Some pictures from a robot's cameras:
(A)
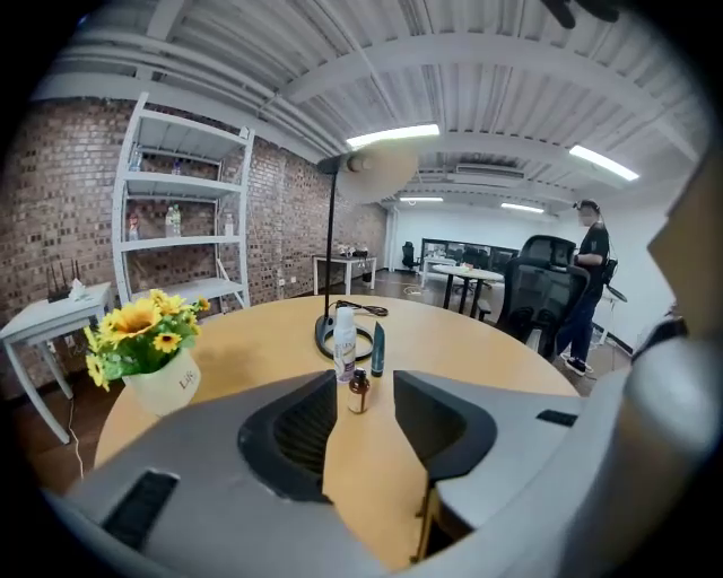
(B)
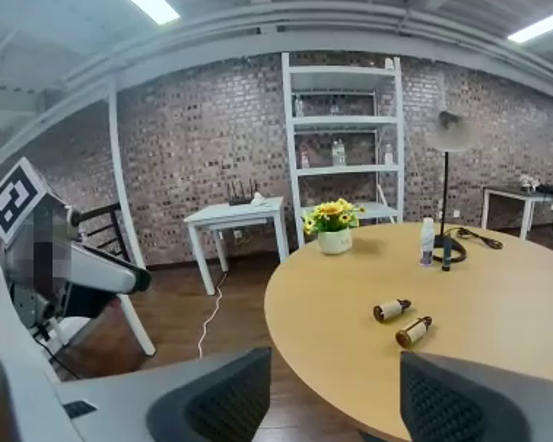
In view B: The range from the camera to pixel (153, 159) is 2.69 meters.
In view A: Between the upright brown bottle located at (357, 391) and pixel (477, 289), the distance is 2.44 meters.
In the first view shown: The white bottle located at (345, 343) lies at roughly 0.27 meters from the camera.
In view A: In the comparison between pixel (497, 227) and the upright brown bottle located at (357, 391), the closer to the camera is the upright brown bottle located at (357, 391).
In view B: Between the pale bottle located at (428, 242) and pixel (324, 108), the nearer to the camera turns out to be the pale bottle located at (428, 242).
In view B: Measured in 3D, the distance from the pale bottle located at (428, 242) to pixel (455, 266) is 0.12 meters.
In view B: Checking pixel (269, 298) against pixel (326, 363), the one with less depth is pixel (326, 363).
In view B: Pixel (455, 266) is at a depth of 0.48 meters.
